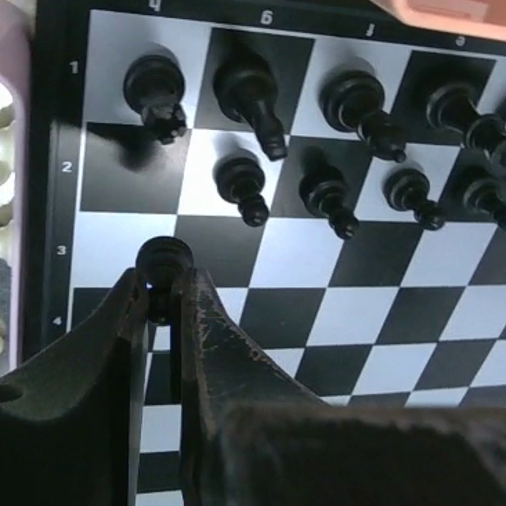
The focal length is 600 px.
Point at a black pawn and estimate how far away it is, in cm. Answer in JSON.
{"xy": [407, 184], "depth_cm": 19.9}
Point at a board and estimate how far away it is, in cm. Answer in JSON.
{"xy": [467, 313], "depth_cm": 25.2}
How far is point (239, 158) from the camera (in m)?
0.188
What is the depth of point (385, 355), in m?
0.256
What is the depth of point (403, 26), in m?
0.175
